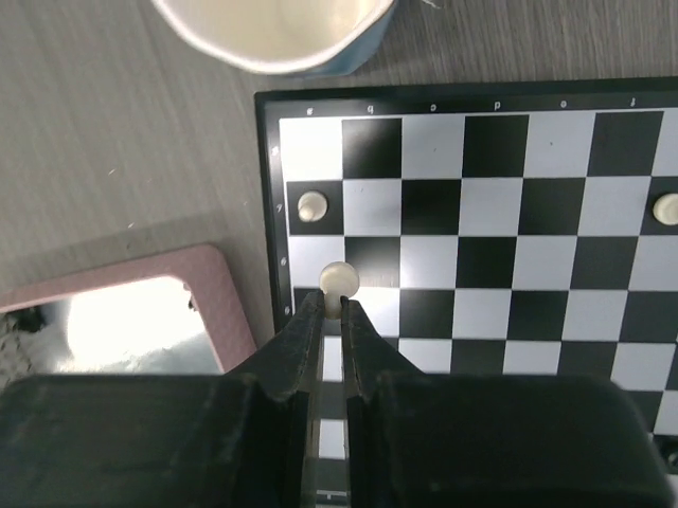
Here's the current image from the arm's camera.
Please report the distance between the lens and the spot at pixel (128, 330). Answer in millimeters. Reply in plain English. The spot at pixel (128, 330) is at a depth of 285 mm.
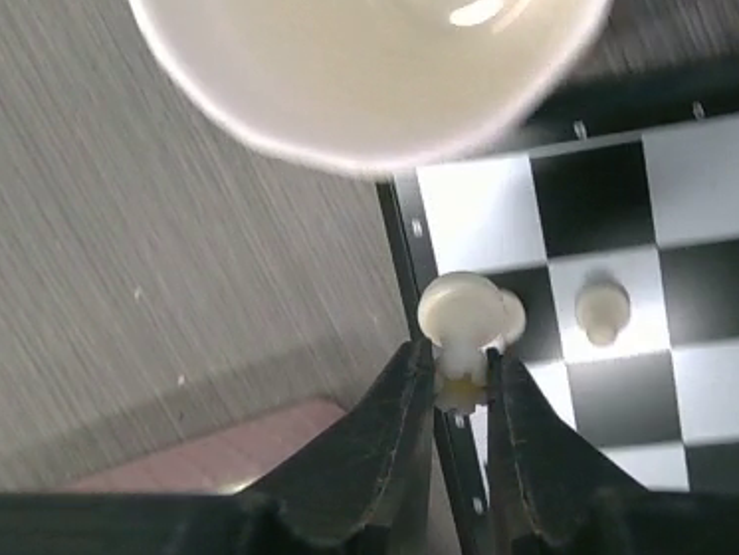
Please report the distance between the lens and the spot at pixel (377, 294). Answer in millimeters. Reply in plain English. The spot at pixel (377, 294) is at a depth of 258 mm.
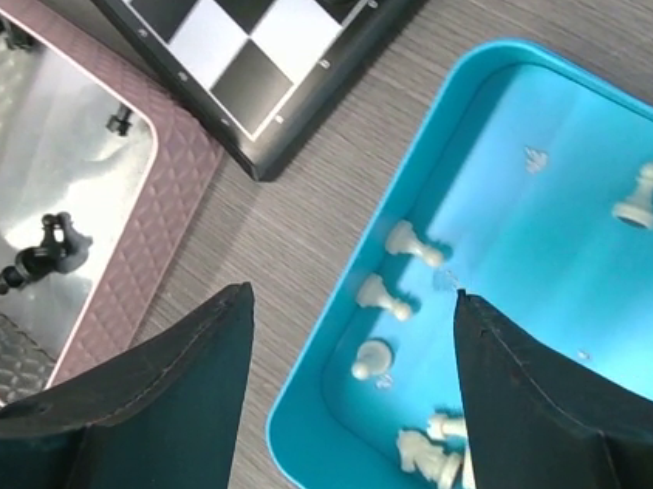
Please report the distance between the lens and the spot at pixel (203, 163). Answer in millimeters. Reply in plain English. The spot at pixel (203, 163) is at a depth of 291 mm.
